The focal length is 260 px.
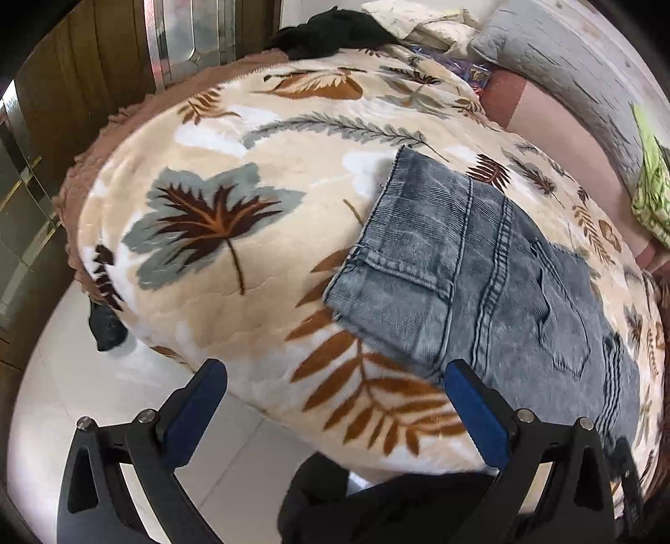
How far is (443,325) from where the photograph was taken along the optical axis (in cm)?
13.3

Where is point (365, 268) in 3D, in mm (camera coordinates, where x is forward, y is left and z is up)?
(148, -18, 11)

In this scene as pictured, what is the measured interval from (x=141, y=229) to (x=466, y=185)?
0.906 feet

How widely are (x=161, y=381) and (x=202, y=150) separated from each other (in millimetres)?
701

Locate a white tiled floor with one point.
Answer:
(84, 398)

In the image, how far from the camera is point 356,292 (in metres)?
0.143

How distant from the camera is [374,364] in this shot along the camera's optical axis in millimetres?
154

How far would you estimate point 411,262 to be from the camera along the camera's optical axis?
5.94 inches

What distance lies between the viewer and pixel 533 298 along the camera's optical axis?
14.2cm

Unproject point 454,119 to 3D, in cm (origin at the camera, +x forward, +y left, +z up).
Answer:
(34.5, -21.1, 29.6)

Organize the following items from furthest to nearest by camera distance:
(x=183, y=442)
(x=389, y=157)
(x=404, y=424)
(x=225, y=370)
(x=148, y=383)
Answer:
(x=148, y=383) → (x=389, y=157) → (x=404, y=424) → (x=225, y=370) → (x=183, y=442)

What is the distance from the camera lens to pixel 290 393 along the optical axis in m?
0.151

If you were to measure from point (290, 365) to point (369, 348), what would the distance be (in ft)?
0.164

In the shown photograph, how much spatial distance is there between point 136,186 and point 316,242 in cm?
19.8

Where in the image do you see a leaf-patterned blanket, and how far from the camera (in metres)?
(233, 201), 0.186 metres

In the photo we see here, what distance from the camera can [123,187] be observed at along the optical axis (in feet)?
0.595

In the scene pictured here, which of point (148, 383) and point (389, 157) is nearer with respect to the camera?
point (389, 157)

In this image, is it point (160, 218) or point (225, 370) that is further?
point (160, 218)

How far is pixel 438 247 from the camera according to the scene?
156mm
